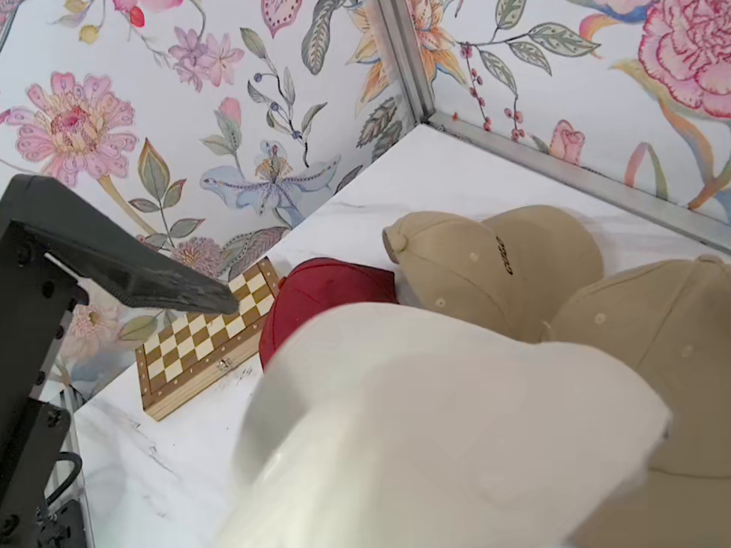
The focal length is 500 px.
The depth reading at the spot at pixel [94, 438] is 0.660 meters.
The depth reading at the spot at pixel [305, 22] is 0.734 meters.
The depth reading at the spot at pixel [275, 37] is 0.719 meters.
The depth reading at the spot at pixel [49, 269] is 0.174 meters.
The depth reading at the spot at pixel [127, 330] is 0.779 meters.
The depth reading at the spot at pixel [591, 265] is 0.542 meters.
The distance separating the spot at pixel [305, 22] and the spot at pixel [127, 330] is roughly 0.517 meters.
